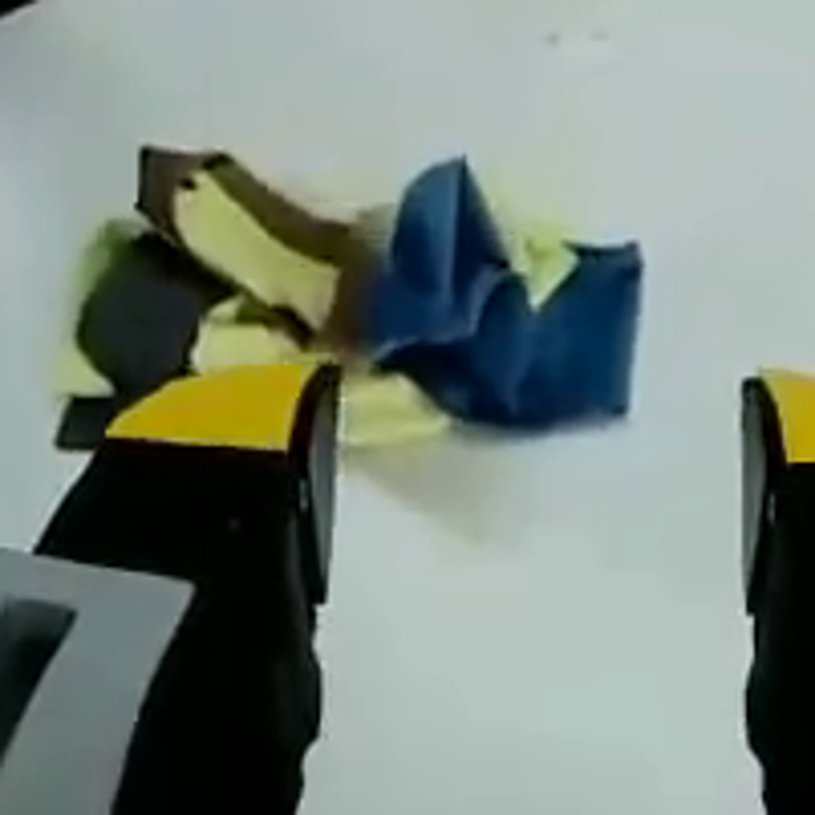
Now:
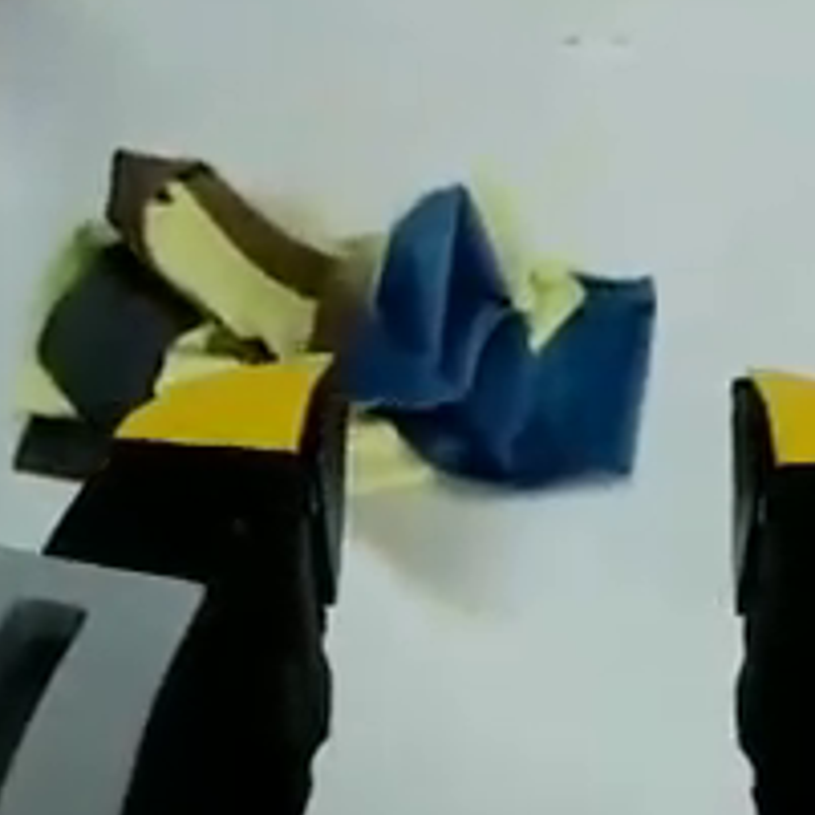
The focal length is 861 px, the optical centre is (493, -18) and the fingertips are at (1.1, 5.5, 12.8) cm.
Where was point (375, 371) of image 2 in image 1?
[392, 316]
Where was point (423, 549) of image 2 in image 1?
[432, 488]
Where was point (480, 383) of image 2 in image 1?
[484, 333]
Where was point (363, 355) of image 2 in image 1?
[382, 303]
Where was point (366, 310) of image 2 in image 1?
[383, 266]
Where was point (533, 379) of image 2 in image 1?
[532, 335]
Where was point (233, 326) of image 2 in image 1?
[261, 295]
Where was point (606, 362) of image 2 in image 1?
[599, 320]
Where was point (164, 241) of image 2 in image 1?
[193, 224]
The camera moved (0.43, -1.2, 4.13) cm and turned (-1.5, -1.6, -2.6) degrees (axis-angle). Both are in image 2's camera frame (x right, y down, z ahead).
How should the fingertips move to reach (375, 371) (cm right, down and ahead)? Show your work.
Match in image 1: (392, 316)
Lens distortion: too large to triangulate
Depth ≈ 24.2 cm
Right of the camera ≈ -3.6 cm
Down from the camera ≈ 11.9 cm
From the fingertips = (right, down, depth) - fingertips = (-3.6, 11.9, 24.2) - (1.1, 5.5, 12.8) = (-4.7, 6.4, 11.4) cm
If I closed now, would that point be between the fingertips? no
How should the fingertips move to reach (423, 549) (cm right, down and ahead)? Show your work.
Match in image 1: (432, 488)
Lens distortion: too large to triangulate
Depth ≈ 25.3 cm
Right of the camera ≈ -2.4 cm
Down from the camera ≈ 19.9 cm
From the fingertips = (right, down, depth) - fingertips = (-2.4, 19.9, 25.3) - (1.1, 5.5, 12.8) = (-3.5, 14.4, 12.5) cm
If I closed now, would that point be between the fingertips? no
